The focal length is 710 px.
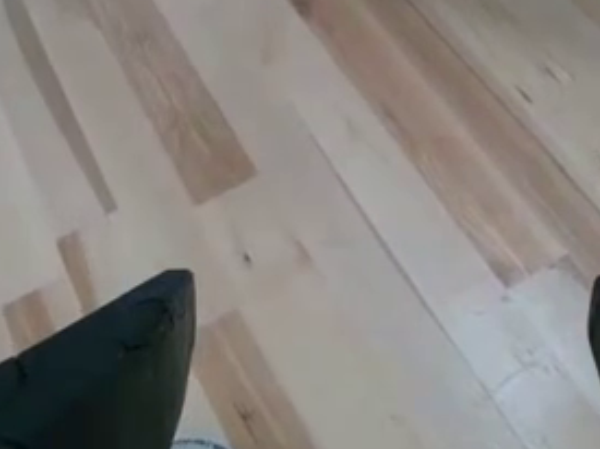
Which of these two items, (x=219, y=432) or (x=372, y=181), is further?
(x=372, y=181)

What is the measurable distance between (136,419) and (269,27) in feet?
1.536

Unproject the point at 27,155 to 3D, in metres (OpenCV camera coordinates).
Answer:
(-0.186, -0.048, 0.489)

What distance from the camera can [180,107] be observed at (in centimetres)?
49.5

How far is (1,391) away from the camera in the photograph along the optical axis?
69 millimetres

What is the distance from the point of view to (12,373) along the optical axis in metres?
0.073

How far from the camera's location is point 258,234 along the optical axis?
443mm

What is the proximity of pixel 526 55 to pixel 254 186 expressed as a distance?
0.696 ft

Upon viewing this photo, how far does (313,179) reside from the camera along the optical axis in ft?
1.497

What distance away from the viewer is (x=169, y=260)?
0.441 m

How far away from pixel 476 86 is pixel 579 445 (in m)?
0.238

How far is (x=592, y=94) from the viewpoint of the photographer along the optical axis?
0.464 metres

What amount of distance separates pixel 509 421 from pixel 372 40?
27.7 cm

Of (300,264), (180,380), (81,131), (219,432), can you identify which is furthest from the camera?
(81,131)

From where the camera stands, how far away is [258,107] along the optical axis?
488 mm

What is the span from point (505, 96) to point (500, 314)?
0.510 feet

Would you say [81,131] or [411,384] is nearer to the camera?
[411,384]

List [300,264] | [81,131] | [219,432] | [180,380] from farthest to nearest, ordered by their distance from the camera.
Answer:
[81,131], [300,264], [219,432], [180,380]

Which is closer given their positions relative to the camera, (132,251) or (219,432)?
(219,432)

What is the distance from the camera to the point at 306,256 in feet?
1.419

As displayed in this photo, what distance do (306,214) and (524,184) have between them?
138mm

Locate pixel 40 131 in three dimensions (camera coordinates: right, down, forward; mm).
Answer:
(-180, -65, 497)

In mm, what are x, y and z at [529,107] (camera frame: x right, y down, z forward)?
(154, -78, 465)
